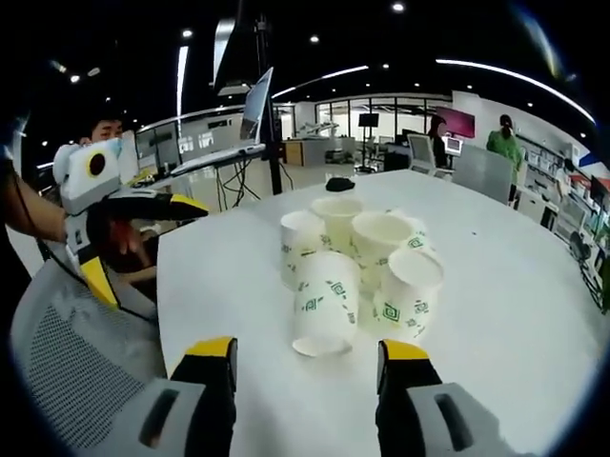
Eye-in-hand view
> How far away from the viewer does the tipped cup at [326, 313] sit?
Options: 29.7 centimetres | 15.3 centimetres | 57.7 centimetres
15.3 centimetres
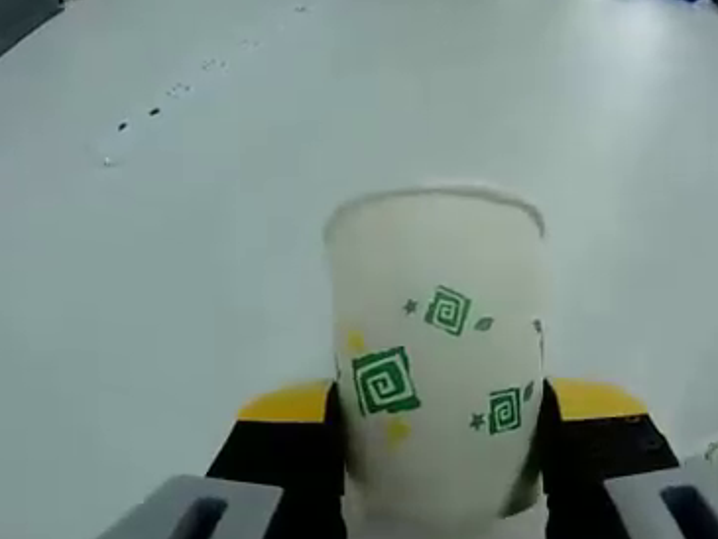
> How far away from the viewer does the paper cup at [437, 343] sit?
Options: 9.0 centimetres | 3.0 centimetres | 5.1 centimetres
9.0 centimetres
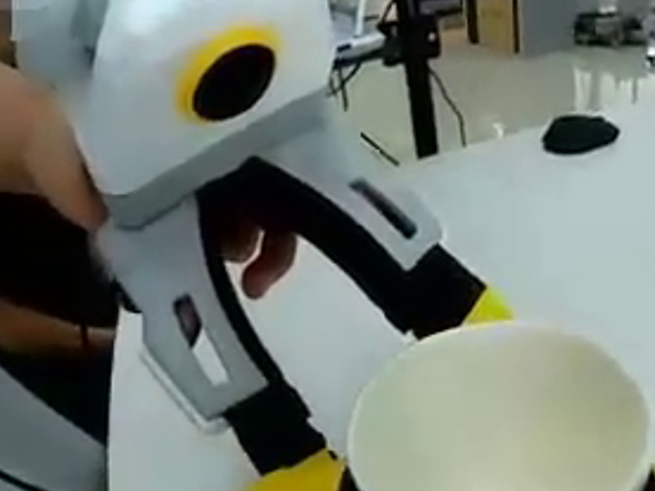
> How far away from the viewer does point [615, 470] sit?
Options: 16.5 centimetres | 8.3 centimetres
8.3 centimetres
